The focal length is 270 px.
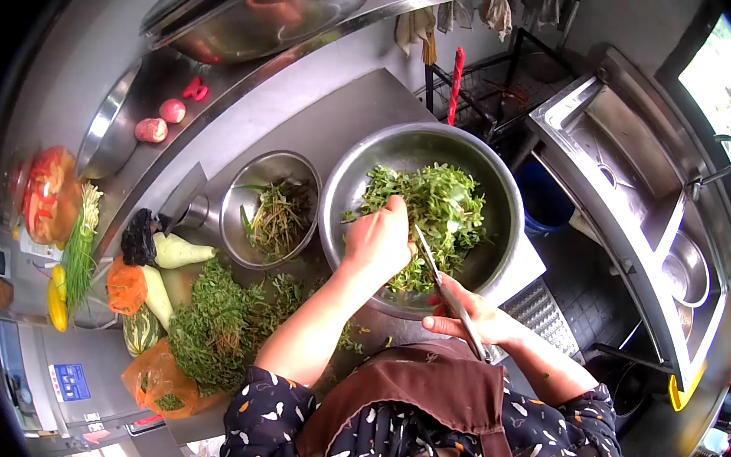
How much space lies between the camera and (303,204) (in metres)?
0.646

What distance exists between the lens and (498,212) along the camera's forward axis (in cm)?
50.5

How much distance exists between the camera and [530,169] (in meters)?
0.891

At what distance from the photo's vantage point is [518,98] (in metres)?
0.855

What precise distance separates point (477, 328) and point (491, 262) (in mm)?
231

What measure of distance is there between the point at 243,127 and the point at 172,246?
41.3cm

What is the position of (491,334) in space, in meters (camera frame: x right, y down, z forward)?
(0.151, 0.128, 0.279)

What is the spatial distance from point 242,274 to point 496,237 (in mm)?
662

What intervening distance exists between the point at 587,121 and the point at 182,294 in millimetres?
1683

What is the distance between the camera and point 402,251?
32.3 cm

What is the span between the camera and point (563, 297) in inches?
45.47

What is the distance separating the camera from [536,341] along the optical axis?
0.268 m

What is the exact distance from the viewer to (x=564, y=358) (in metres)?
0.256

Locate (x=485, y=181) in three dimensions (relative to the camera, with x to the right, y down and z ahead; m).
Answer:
(0.262, -0.107, 0.538)

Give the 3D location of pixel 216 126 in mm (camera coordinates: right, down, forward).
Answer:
(-410, -285, 610)

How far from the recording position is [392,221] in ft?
1.056

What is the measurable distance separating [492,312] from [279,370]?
26.8 cm

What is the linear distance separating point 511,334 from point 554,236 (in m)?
1.107
